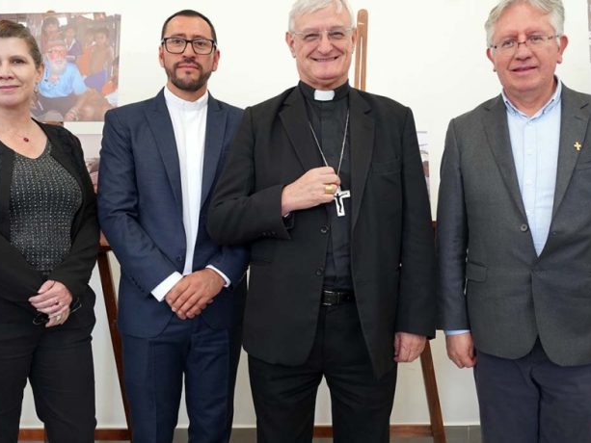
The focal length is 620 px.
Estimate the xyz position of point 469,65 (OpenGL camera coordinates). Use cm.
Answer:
(91, 82, -326)

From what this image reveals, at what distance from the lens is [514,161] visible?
1.83 metres

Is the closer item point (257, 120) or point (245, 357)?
point (257, 120)

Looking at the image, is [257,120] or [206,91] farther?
[206,91]

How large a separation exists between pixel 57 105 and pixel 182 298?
128cm

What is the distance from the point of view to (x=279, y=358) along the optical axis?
1787 mm

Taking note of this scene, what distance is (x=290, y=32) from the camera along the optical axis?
1.90 metres

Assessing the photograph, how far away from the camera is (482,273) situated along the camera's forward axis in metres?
1.85

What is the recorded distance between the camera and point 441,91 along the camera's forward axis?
129 inches

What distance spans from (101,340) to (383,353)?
206 cm

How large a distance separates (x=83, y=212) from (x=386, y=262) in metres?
1.06

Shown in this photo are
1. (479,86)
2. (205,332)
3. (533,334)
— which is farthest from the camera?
(479,86)

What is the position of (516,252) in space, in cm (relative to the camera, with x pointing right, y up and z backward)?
(64, -9, -179)

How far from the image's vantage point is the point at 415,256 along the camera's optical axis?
6.01ft

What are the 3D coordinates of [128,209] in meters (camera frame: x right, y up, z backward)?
(-0.58, 0.04, -2.15)

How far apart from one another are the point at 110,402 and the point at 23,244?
172 centimetres

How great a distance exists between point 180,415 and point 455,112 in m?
2.24

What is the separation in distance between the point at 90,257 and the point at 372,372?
1009mm

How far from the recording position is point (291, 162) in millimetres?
1850

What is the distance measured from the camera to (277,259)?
182 centimetres

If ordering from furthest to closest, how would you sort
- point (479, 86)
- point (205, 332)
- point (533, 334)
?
1. point (479, 86)
2. point (205, 332)
3. point (533, 334)

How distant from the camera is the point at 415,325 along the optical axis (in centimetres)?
182
